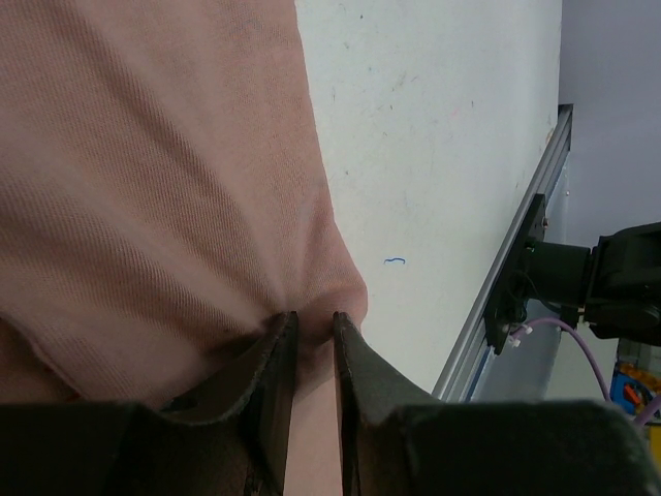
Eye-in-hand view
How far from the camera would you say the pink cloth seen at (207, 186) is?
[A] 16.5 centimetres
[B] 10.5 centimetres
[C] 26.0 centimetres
B

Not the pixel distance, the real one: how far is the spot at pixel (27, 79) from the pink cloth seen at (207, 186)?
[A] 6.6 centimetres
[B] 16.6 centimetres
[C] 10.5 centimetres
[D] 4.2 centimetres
D

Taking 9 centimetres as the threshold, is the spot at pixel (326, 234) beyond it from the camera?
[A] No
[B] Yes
B

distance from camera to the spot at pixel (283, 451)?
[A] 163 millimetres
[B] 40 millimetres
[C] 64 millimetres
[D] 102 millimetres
D

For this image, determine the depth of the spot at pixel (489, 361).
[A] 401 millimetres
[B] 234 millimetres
A

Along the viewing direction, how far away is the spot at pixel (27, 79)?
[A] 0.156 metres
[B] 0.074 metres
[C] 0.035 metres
B

